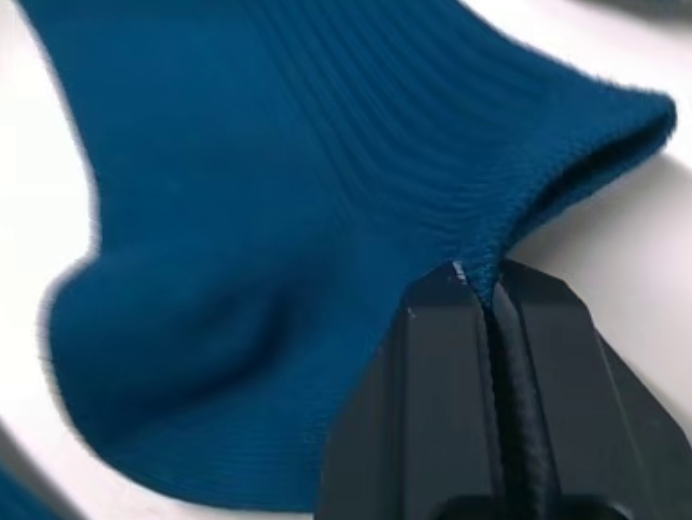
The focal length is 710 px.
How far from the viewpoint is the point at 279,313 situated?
0.114 meters

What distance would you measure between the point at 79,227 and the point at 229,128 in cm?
3.3

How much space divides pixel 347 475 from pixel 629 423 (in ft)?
0.088

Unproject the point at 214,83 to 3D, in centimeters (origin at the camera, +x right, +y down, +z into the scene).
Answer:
(-2.6, -3.5, 14.0)

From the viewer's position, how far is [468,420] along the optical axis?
63mm

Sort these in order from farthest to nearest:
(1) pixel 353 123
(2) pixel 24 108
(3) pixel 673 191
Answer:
1. (2) pixel 24 108
2. (1) pixel 353 123
3. (3) pixel 673 191

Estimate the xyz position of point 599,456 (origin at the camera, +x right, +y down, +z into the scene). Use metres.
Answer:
(0.022, 0.017, 0.061)

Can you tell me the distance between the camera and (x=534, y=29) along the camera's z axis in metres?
0.128

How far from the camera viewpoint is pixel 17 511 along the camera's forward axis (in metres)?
0.113

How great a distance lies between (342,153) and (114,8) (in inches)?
2.66

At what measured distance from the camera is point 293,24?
0.140 m

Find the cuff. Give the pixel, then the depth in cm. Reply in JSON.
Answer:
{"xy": [610, 130], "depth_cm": 9.8}

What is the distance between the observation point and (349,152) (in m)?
0.127

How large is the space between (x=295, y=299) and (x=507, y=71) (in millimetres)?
55

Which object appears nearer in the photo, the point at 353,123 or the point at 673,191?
the point at 673,191

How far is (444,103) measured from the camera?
12.4 cm

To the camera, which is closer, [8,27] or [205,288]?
[205,288]

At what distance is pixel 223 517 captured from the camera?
0.108m
